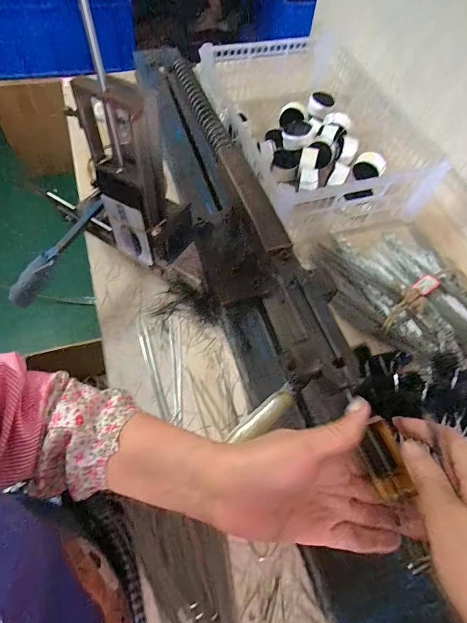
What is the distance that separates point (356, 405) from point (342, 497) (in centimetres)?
7.2

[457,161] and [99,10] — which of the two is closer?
[457,161]

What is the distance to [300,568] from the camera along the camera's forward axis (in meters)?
0.36

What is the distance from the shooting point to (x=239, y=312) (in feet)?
1.49

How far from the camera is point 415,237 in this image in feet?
1.95

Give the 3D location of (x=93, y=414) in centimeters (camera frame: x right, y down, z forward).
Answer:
(-11.4, 8.4, 27.8)

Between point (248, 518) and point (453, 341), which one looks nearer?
point (248, 518)

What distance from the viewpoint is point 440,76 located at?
583 millimetres

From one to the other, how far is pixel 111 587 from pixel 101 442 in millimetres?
125

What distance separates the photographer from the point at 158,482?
0.26 m

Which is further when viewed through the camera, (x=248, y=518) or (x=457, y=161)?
(x=457, y=161)

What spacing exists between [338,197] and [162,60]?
0.52 meters

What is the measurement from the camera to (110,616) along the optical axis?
0.25m

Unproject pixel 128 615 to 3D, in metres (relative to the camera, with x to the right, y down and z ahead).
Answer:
(-0.086, 0.247, 0.283)

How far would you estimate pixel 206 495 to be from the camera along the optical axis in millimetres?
245

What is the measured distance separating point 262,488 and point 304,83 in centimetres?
74.4

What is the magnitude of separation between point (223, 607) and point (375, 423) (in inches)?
9.24

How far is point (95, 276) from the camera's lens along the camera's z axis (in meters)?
0.50

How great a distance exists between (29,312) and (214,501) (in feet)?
4.21

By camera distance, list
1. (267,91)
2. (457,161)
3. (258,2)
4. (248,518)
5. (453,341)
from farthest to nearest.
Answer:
(258,2) → (267,91) → (457,161) → (453,341) → (248,518)

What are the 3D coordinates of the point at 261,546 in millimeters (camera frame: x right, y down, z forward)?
(28, 242, 364)

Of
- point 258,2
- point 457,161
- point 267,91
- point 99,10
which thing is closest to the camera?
point 457,161

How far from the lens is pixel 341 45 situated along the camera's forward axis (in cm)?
65.0
